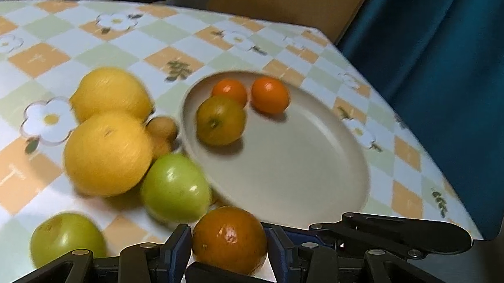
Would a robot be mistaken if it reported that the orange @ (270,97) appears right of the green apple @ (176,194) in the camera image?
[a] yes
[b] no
[b] no
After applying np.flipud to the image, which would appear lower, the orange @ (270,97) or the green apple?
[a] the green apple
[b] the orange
[b] the orange
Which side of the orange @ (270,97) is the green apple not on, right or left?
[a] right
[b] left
[a] right
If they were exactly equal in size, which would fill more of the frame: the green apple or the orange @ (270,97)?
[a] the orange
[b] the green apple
[b] the green apple
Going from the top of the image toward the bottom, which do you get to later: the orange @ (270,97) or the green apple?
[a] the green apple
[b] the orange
[a] the green apple
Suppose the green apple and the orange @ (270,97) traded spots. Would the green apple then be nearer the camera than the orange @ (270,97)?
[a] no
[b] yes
[a] no
